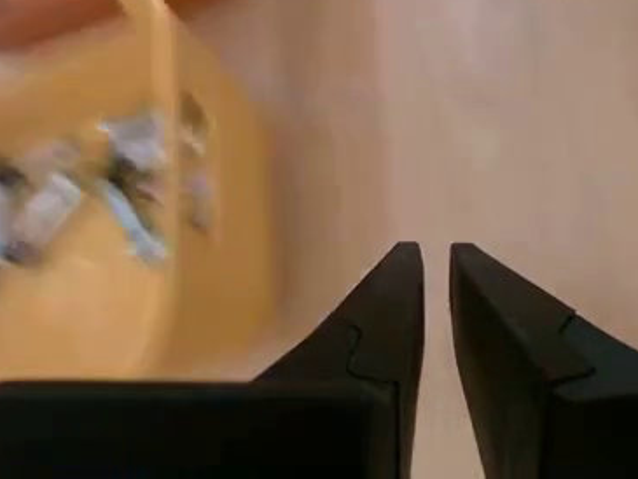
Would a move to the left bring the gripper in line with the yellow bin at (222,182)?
yes
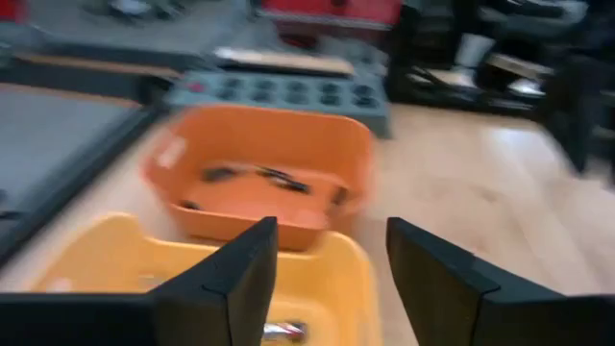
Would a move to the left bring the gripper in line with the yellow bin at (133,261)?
yes
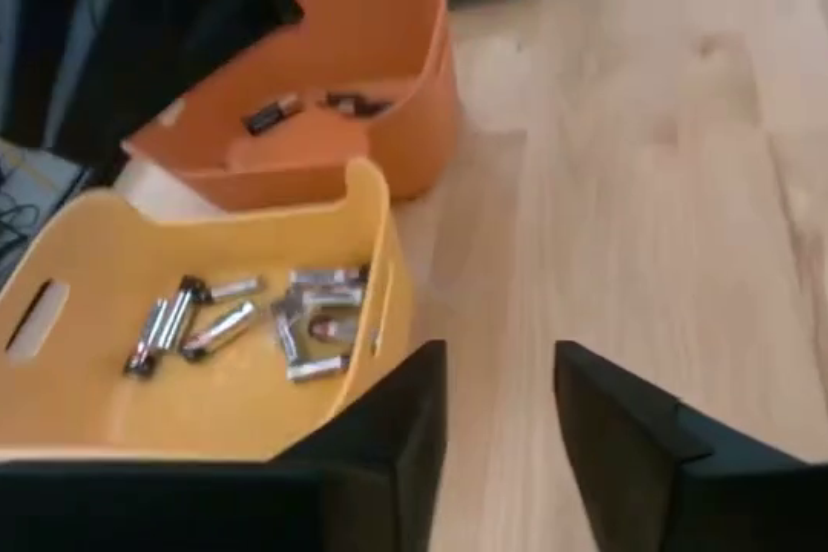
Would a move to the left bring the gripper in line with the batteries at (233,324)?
yes
